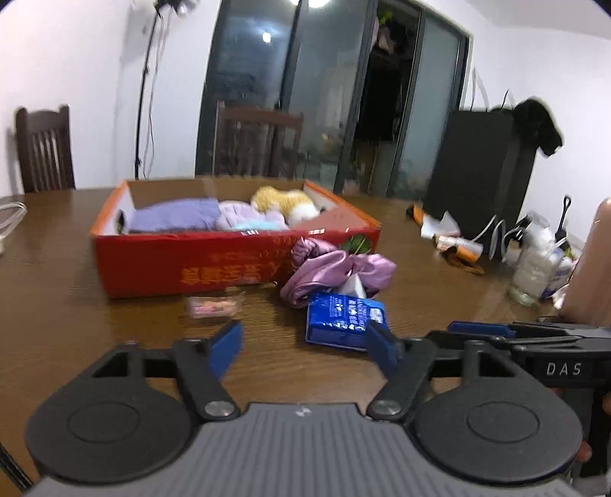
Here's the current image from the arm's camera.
Order pixel (209,143) and pixel (195,75) by distance to the camera: which is closest?

pixel (195,75)

How do pixel (508,109) and pixel (232,25) compare, which is closer to the camera?

pixel (508,109)

what is distance of pixel (292,322) to the camera
Answer in meters.

0.27

How far would I have to move to get from pixel (292,322) to pixel (508,109) in a straight line? Answer in meters.

0.61

Depth of pixel (219,207) from the viewer? Answer in meters.

0.42

What's the depth of pixel (475,69) in this frame? Answer in meters.

2.04

